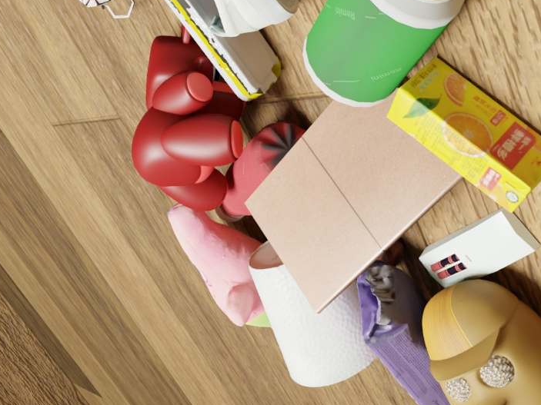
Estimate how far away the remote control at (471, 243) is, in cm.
70.6
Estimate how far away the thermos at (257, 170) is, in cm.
83.7
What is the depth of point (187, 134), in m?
0.710
